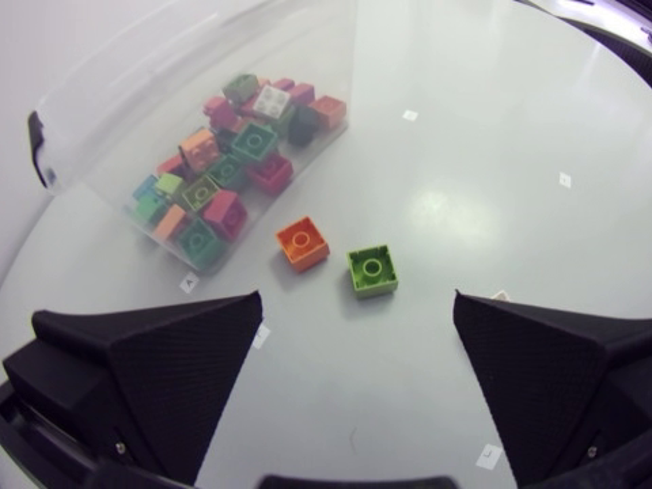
(1) If the green duplo brick @ (201, 245) stays put, which way does the orange duplo brick @ (302, 242) go to reach it, right or left?
Solution: Left
(2) From this view, does the orange duplo brick @ (302, 242) appear wider than 16 mm? Yes or no?
Solution: Yes
